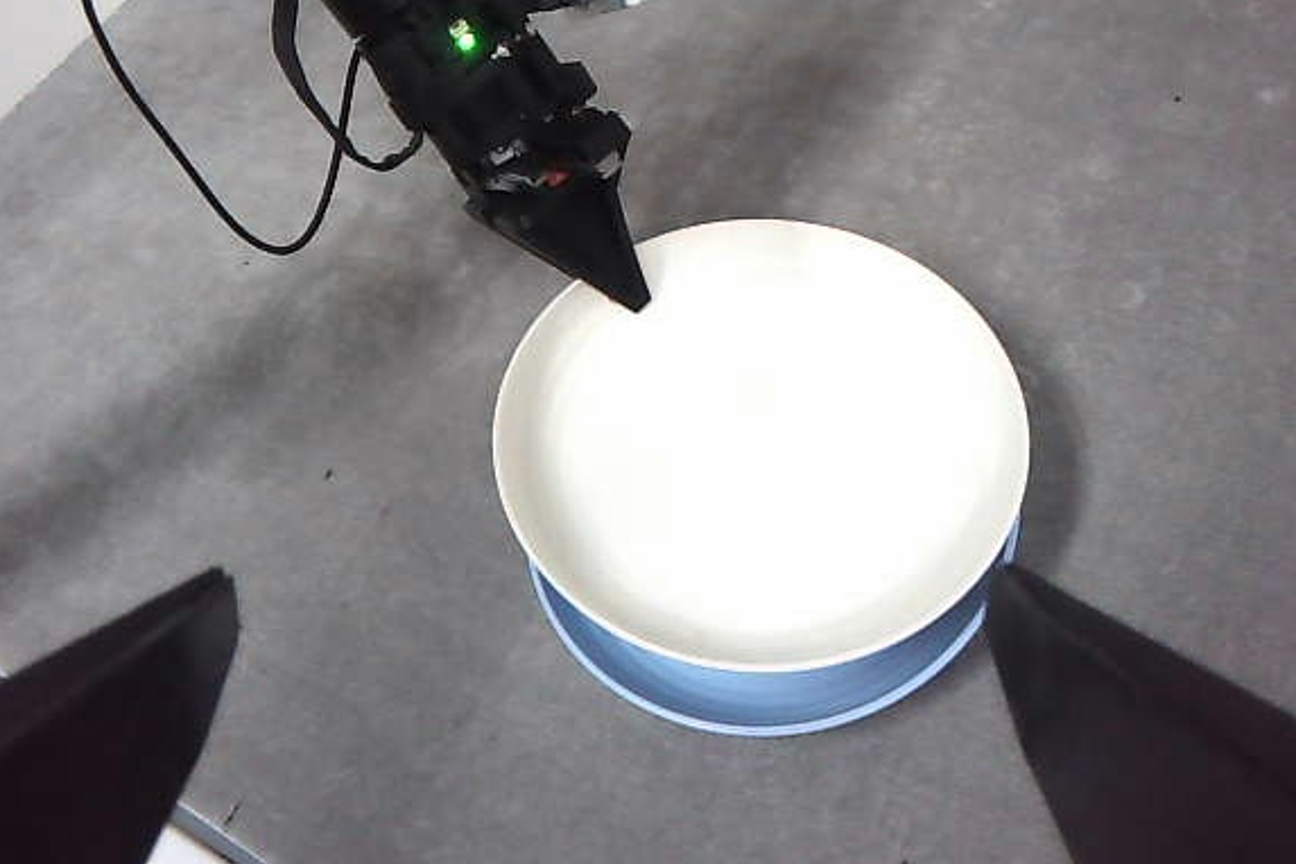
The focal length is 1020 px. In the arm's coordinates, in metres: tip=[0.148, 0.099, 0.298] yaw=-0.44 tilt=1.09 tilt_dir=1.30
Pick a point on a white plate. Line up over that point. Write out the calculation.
White plate: pixel (765, 469)
Spot straight below the gripper: below the image
Error right in the image ~ -0.011 m
Error up in the image ~ 0.174 m
Image right, in the arm's axes = (cos(yaw), sin(yaw)) = (cos(-0.44), sin(-0.44)) = (0.905, -0.426)
Image up, in the arm's axes = (-sin(yaw), cos(yaw)) = (0.426, 0.905)
Move = error right * image right + error up * image up = -0.011 * (0.905, -0.426) + 0.174 * (0.426, 0.905) = (0.064, 0.162) m
Target = tip + move = (0.148, 0.099) + (0.064, 0.162) = (0.212, 0.261) m
Distance to move = sqrt(0.064**2 + 0.162**2) = 0.174 m
Lined up already (within 0.02 m)? 0.174 >= 0.02, so no
